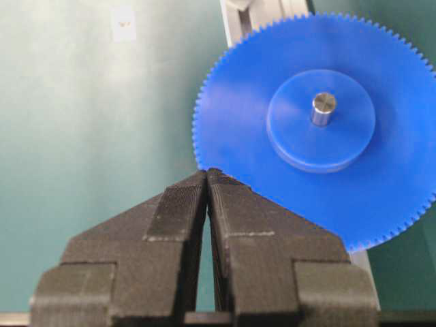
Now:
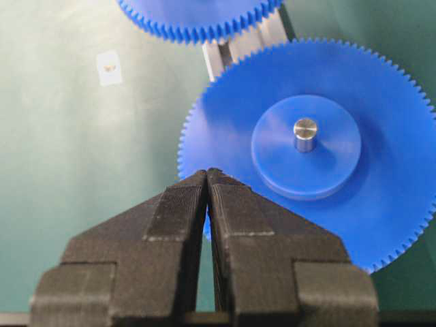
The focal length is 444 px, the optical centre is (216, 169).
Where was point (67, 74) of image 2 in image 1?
[80, 27]
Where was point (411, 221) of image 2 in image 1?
[415, 200]
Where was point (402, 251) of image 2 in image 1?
[404, 227]
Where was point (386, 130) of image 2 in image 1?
[399, 111]
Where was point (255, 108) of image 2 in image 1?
[273, 78]
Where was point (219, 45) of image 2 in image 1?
[239, 11]
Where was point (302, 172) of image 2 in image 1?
[316, 145]
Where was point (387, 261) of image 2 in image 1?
[389, 236]
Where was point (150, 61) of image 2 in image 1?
[165, 20]
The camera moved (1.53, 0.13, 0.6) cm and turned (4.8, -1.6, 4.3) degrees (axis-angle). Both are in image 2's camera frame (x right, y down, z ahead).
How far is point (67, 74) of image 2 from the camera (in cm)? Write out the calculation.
Same point in image 1: (80, 27)
Lens distortion: small
Without the rotation = (80, 27) rotated by (-4.8, 1.6, -4.3) degrees = (88, 78)
Disparity in x = 88 - 67 = 21 px
Pixels from centre = 88 - 216 = -128 px
Depth = (focal length · move right - pixels from centre · move ahead) / disparity = (444 · 1.53 - (-128) · 0.6) / 21 = (679.32 - (-76.8)) / 21 = 756.12 / 21 = 36.0 cm
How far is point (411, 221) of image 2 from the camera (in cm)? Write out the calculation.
Same point in image 1: (415, 200)
Lens distortion: small
Without the rotation = (415, 200) rotated by (-4.8, 1.6, -4.3) degrees = (435, 222)
Disparity in x = 435 - 411 = 24 px
Pixels from centre = 435 - 216 = 219 px
Depth = (focal length · move right - pixels from centre · move ahead) / disparity = (444 · 1.53 - 219 · 0.6) / 24 = (679.32 - 131.4) / 24 = 547.92 / 24 = 22.8 cm
